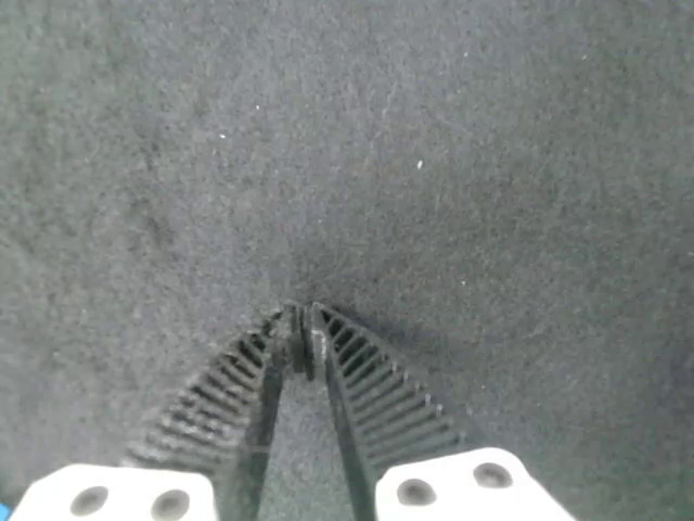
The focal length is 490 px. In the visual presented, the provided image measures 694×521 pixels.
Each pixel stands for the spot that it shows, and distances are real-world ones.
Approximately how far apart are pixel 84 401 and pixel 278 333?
0.062 m

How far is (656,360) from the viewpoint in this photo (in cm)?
12.2

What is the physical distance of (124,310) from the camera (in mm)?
127

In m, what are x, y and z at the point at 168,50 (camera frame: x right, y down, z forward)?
(-0.041, -0.049, 0.119)

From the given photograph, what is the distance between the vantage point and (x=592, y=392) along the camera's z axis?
0.407ft

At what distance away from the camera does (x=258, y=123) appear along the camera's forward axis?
12.0 cm

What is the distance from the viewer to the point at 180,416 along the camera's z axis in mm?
89

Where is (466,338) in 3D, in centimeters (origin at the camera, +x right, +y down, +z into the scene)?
(3.2, 2.1, 12.4)

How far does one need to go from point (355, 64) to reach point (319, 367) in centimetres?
7.2

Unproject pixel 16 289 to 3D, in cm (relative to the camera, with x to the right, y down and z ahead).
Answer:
(-8.4, 0.9, 12.8)

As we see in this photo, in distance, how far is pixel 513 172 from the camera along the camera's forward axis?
0.118 m

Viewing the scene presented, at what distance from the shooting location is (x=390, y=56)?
0.383 feet

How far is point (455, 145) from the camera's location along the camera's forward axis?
0.388 feet

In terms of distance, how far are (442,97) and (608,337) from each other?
7.1 cm

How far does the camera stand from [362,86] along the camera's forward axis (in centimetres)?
11.8

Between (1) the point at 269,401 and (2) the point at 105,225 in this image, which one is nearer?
(1) the point at 269,401

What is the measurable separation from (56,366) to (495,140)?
0.125 meters

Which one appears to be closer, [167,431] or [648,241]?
[167,431]

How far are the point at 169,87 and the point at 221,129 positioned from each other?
16 mm

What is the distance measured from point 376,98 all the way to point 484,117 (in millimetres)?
26
